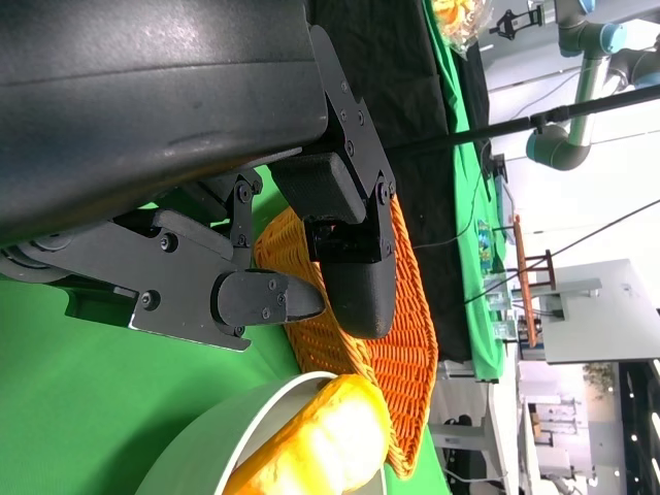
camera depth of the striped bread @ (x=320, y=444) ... 0.221 meters
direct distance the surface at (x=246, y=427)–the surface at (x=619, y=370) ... 6.719 meters
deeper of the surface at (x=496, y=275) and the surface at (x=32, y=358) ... The surface at (x=496, y=275)
